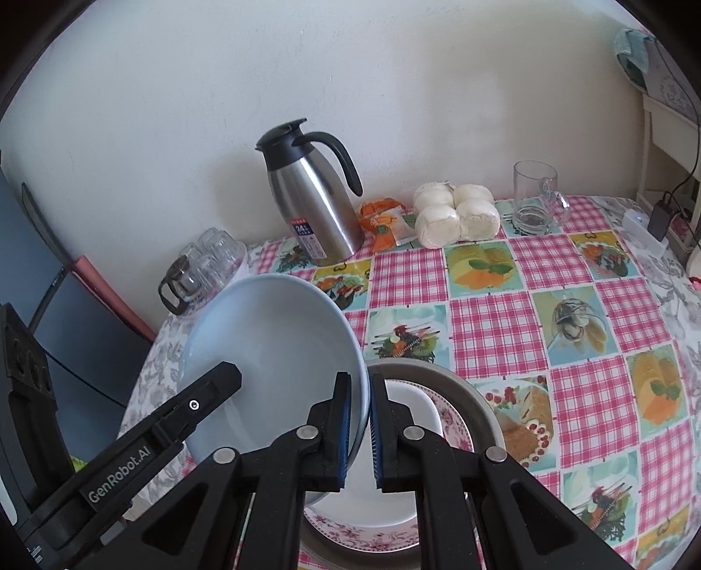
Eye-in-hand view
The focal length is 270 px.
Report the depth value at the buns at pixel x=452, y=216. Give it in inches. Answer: 15.5
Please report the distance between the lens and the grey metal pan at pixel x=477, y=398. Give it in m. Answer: 0.229
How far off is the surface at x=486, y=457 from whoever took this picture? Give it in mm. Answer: 63
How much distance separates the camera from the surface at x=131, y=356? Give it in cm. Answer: 107.8
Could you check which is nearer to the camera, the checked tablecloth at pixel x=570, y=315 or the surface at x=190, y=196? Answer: checked tablecloth at pixel x=570, y=315
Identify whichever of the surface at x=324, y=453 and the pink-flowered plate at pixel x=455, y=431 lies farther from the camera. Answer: pink-flowered plate at pixel x=455, y=431
